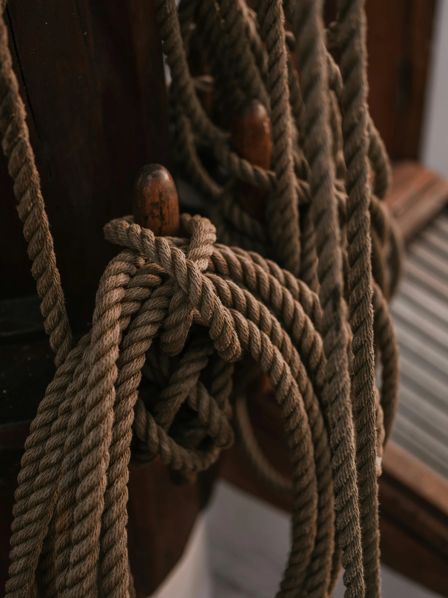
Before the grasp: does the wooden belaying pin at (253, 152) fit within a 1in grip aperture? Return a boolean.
False

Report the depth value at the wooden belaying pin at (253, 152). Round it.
About 98cm.

